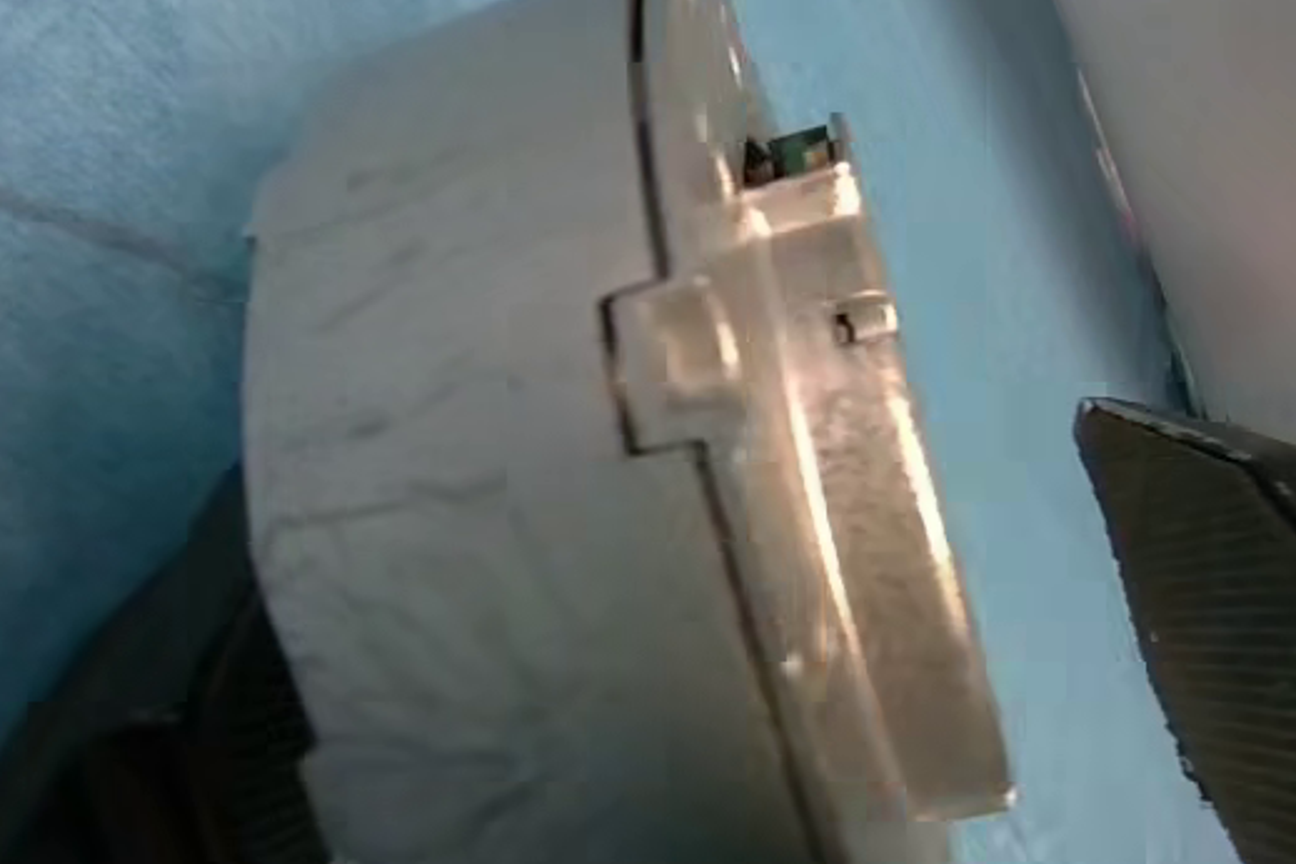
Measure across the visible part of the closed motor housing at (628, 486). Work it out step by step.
Real size ≈ 4.6 cm
Endpoints: (260, 580), (914, 414)
Size in pixels = √((914 − 260)² + (580 − 414)²) = 675 px
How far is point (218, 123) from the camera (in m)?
0.090
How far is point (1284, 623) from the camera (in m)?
0.070
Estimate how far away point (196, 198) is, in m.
0.087
